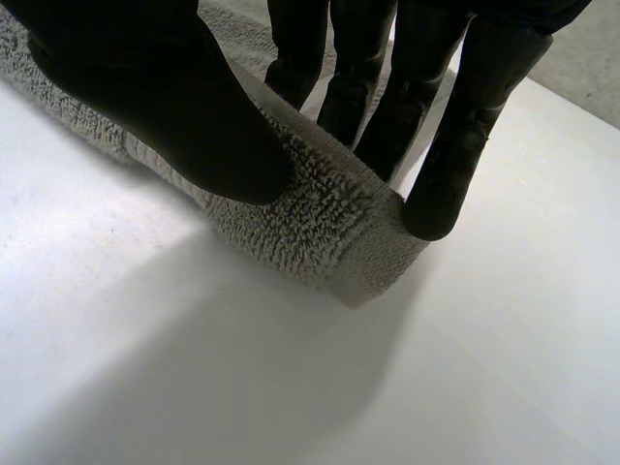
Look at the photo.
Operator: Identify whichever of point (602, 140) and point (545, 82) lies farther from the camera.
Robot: point (545, 82)
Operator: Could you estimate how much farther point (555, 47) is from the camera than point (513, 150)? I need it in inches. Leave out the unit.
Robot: 5.8
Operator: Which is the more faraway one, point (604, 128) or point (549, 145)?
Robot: point (604, 128)
